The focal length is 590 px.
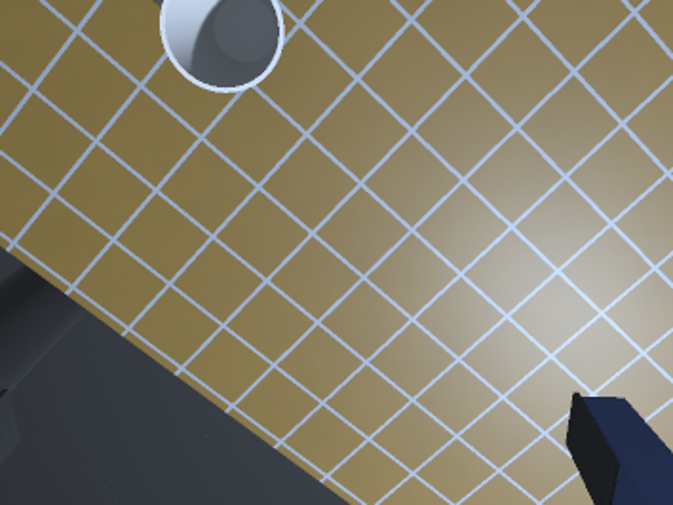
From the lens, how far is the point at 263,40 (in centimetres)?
42.5

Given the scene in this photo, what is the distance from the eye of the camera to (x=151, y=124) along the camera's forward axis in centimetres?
45.4

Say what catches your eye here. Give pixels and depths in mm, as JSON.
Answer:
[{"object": "cup", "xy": [221, 27], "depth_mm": 423}]

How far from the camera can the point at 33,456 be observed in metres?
1.518

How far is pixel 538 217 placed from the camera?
473 millimetres

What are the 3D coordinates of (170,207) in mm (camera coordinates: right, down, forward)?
(-134, -37, 479)

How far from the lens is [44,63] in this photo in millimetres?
440

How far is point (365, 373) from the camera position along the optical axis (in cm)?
53.1

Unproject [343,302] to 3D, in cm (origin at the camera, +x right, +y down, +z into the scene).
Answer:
(0.6, 4.3, 50.6)

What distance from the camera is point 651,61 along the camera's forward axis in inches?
16.77

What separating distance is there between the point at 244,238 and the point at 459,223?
17.7cm

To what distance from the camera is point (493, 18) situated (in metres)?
0.418
